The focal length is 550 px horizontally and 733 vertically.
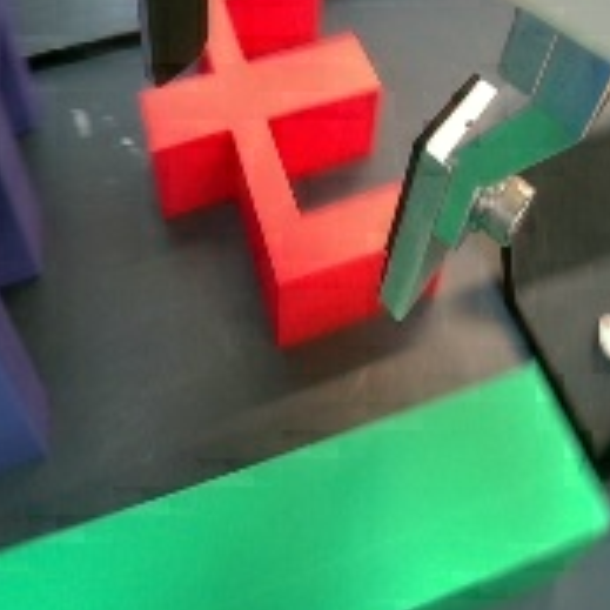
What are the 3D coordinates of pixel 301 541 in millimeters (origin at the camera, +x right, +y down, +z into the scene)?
(-1, 45, 144)

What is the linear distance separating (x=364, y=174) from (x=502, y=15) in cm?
12.7

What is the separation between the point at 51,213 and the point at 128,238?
39 millimetres

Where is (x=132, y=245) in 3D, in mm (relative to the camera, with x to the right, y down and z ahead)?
(-74, -19, 230)

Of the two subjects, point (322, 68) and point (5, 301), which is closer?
point (5, 301)

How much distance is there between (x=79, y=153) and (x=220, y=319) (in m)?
0.10

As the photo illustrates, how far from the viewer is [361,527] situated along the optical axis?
14.7 cm

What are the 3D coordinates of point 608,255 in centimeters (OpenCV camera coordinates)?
(11.9, -1.5, 23.0)

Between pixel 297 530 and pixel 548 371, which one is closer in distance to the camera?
pixel 297 530

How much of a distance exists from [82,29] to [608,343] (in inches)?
10.42

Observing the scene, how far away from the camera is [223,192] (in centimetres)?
24.1

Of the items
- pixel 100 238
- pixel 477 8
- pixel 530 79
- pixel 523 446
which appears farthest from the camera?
pixel 477 8

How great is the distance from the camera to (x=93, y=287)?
0.719 feet

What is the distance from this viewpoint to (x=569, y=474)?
0.16 meters

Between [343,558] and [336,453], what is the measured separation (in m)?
0.02

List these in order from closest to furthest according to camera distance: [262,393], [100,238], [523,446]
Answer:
[523,446], [262,393], [100,238]

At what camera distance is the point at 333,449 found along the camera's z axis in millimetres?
156

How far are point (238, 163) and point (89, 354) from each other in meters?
0.08

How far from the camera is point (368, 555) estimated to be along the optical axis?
14.4 cm

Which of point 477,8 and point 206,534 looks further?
point 477,8

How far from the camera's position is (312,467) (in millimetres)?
153

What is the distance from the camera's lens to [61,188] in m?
0.24

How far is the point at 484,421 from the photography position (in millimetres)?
162
